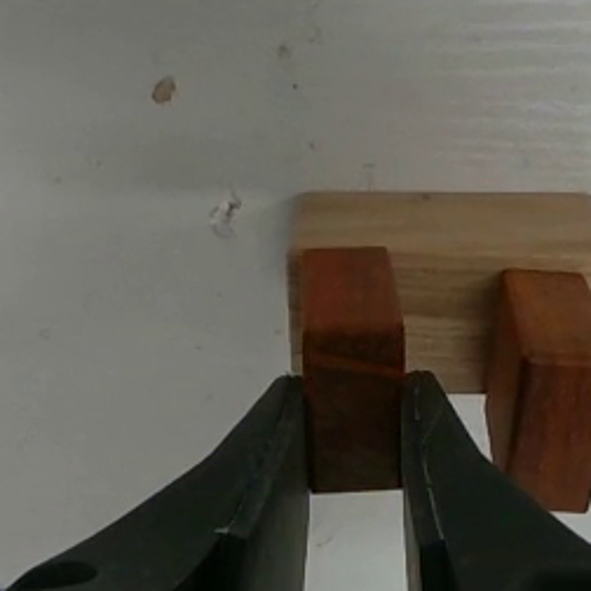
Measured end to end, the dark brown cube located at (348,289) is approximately 0.04 metres.
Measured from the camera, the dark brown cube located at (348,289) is 0.14 metres away.
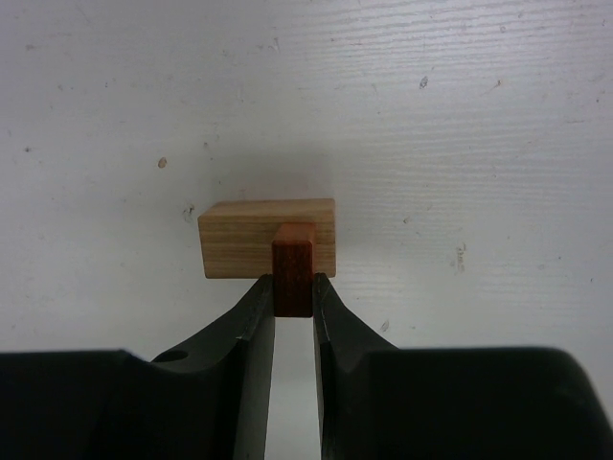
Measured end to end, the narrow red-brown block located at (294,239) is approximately 0.04 metres.
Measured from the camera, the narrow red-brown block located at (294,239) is 0.14 metres away.
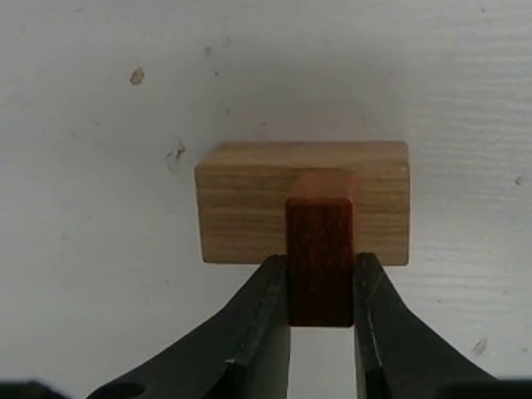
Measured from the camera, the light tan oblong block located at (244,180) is 0.17 metres away.
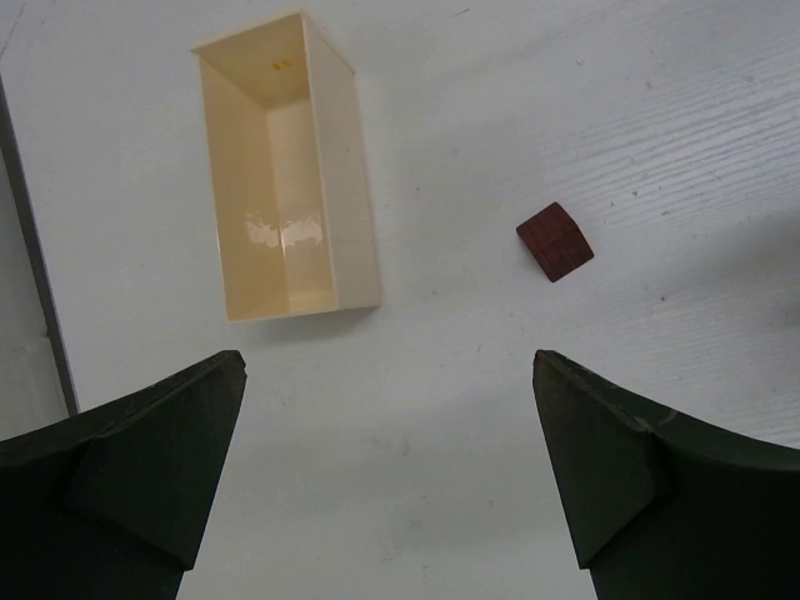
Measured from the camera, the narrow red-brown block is 0.28 metres away.
